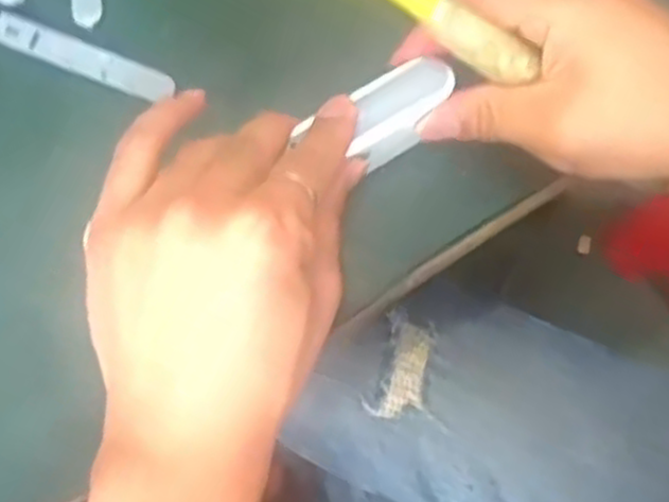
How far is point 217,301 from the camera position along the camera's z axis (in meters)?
0.26

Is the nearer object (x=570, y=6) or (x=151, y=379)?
(x=151, y=379)

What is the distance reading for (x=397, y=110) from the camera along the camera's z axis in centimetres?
33.7

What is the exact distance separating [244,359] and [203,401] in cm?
2.0

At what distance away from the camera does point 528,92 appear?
0.33 metres

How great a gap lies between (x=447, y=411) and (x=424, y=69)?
0.615ft

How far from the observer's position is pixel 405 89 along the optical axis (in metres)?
0.34

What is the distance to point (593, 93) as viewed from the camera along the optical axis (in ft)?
1.02

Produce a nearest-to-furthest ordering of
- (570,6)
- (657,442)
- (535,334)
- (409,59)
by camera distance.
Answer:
(570,6), (409,59), (657,442), (535,334)

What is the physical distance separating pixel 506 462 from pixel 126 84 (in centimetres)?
27.0

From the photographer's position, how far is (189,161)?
29.1 cm

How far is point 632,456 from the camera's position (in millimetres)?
423

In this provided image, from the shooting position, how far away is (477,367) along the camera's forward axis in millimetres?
446

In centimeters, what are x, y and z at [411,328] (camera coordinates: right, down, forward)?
(4.2, 4.2, 45.3)

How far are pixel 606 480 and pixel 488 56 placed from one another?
228 mm

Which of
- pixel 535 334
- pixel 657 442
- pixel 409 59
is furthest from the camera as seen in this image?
pixel 535 334

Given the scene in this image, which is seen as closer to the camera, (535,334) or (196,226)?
(196,226)

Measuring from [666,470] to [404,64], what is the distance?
24.4 cm

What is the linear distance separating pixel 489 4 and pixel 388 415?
8.74 inches

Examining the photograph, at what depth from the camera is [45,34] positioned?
38.0cm

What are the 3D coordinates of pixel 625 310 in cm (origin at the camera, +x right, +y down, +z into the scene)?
(37.2, 7.5, 106.9)

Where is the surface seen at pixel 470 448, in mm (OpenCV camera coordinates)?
(70, 103, 435)

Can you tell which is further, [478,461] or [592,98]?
[478,461]
